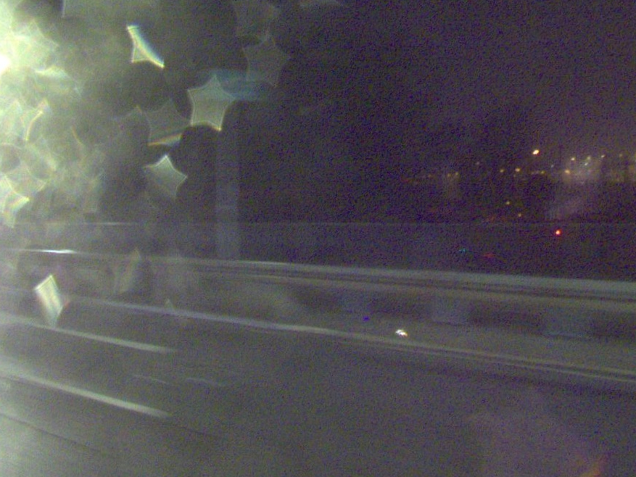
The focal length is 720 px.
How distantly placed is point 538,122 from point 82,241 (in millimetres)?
56141

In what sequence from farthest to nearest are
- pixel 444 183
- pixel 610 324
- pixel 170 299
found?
pixel 444 183, pixel 170 299, pixel 610 324

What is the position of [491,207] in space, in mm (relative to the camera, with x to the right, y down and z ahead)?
(16355, -2936, 73267)

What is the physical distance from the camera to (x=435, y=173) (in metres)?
53.2

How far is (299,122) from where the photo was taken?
1915 centimetres

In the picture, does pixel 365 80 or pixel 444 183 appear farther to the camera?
pixel 444 183

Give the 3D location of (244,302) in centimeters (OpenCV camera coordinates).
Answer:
(-106, 89, 1037)

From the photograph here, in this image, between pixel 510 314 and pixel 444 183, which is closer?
pixel 510 314

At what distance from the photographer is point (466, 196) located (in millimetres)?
73923

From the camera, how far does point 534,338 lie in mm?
8157

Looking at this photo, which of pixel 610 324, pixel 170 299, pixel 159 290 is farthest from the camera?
pixel 159 290

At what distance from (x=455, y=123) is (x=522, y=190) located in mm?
17260

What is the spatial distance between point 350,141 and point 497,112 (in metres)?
53.6

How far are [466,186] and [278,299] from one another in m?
63.9

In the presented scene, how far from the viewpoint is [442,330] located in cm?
874

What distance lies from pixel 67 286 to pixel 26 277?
199 centimetres

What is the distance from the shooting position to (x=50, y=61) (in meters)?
29.7

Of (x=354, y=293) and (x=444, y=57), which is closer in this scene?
(x=354, y=293)

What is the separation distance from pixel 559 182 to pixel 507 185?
6.67m

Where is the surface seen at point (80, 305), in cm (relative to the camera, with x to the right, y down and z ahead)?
(-403, 112, 1193)

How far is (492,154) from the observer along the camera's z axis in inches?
2829

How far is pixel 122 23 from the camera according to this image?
2.35 m

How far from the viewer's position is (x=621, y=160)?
39.0 m
